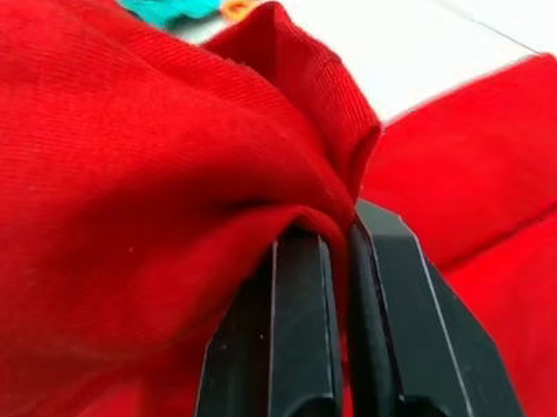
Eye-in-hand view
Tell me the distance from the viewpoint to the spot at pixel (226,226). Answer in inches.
2.9
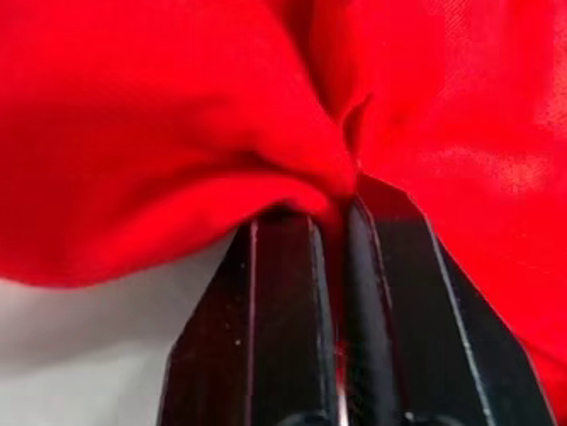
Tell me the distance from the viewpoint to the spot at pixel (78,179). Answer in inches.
2.9
